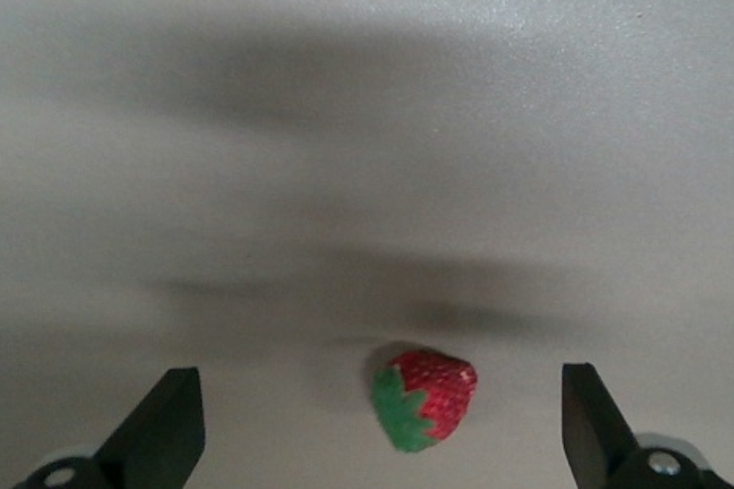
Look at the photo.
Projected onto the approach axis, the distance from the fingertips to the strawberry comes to 0.034 m.
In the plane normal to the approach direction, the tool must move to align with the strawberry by 0.011 m to the right and 0.023 m down.
